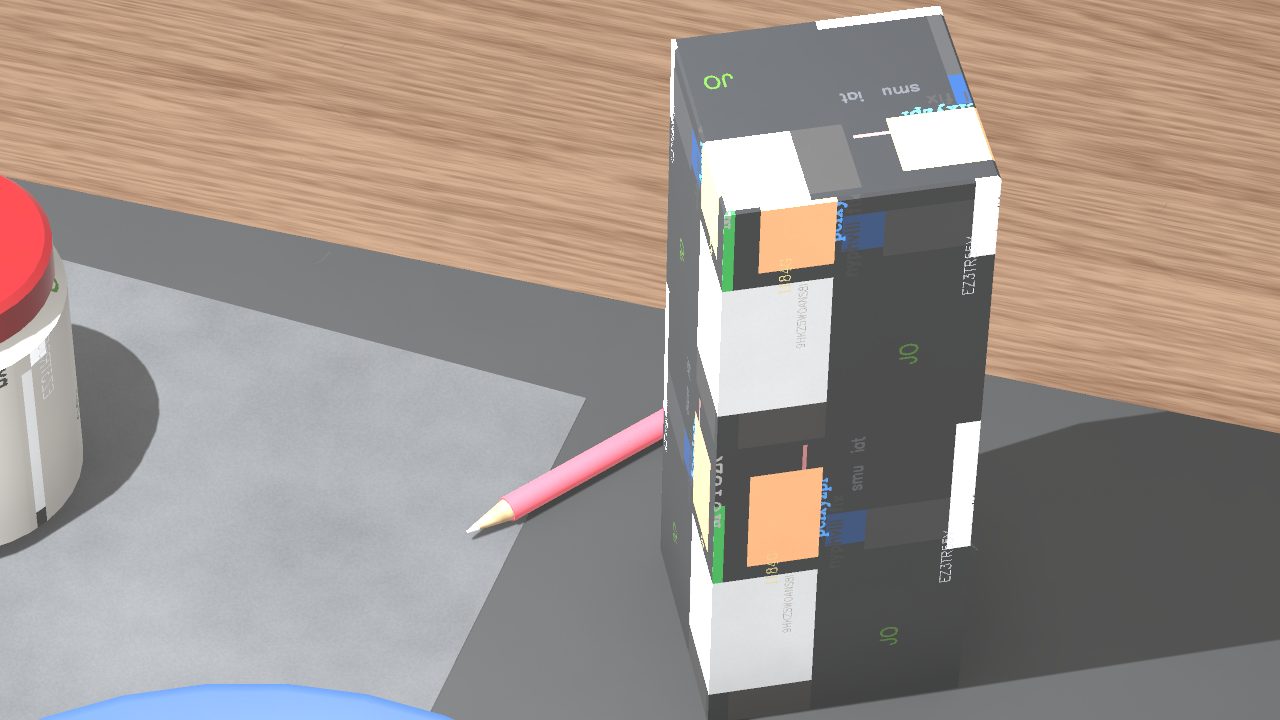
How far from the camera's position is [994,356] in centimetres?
256.8

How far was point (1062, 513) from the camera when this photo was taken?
1530 mm

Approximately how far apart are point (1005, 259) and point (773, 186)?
4.231 feet

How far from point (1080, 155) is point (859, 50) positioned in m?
1.31

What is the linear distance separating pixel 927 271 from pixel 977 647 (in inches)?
6.84

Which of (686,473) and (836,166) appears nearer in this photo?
(836,166)

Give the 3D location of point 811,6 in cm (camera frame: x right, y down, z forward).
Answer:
(9.0, -18.5, 274.3)

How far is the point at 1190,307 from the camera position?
2593 millimetres

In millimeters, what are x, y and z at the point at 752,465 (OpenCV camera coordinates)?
(30, 28, 1397)

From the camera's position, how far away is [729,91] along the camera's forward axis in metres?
1.36

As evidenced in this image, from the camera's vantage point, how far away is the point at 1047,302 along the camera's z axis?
2594 millimetres

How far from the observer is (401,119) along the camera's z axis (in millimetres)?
2680

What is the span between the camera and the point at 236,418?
155.2 cm

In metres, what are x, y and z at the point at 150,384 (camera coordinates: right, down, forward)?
(-0.146, 0.007, 1.561)

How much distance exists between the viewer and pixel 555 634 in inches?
58.86

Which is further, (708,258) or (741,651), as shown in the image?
(741,651)

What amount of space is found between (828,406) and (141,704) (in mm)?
213

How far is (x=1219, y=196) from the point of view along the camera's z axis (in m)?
2.65

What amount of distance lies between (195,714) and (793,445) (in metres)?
0.19

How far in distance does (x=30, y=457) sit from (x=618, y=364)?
186 millimetres
